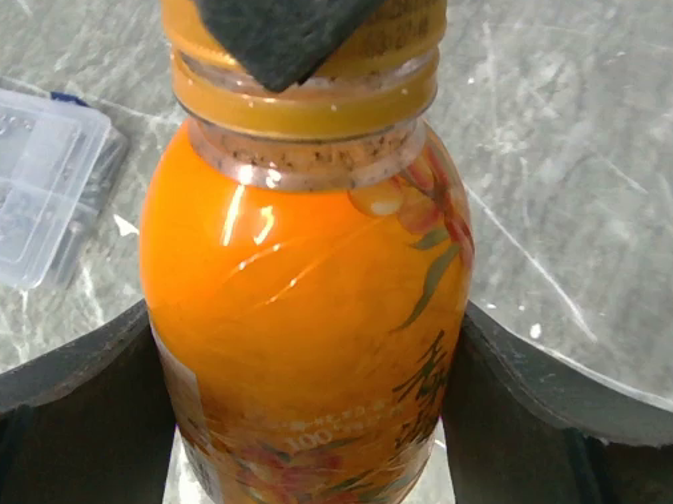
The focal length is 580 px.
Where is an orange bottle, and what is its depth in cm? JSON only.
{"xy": [310, 293], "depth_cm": 8.3}
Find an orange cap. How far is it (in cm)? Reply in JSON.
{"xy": [394, 33], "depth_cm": 6.9}
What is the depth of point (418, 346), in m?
0.09
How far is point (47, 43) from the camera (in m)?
0.51
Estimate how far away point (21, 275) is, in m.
0.39
